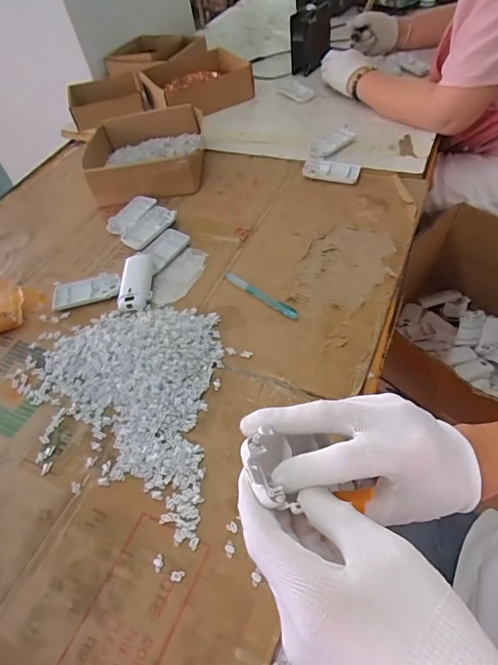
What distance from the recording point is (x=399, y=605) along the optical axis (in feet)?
0.618

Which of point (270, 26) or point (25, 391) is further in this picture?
point (270, 26)

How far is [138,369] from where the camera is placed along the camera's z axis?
0.482 m

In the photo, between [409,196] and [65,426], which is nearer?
[65,426]

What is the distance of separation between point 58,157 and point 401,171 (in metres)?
0.709

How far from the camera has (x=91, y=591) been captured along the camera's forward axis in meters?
0.370

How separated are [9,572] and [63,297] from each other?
0.338 metres

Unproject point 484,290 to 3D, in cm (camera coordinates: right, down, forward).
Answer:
(49.0, -8.7, 87.1)

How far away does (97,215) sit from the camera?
72.3 cm

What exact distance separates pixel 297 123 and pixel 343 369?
54.8cm

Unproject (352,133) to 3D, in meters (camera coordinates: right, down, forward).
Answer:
(0.189, -0.362, 0.763)

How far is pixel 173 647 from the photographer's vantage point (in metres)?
0.341

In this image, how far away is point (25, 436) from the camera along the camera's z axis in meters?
0.469

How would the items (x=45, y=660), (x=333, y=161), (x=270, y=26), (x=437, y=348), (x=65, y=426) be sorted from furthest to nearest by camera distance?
1. (x=270, y=26)
2. (x=437, y=348)
3. (x=333, y=161)
4. (x=65, y=426)
5. (x=45, y=660)

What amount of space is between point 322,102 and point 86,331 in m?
0.656

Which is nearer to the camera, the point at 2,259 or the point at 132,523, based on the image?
the point at 132,523

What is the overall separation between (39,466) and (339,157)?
2.104ft

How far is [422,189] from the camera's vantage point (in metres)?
0.659

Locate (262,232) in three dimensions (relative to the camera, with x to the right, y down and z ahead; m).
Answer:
(0.020, -0.152, 0.639)

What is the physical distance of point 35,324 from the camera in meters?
0.574

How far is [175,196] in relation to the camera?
72.0 centimetres

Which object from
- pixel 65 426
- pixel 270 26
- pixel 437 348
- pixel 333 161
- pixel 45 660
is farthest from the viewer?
pixel 270 26

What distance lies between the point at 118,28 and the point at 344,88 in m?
0.782
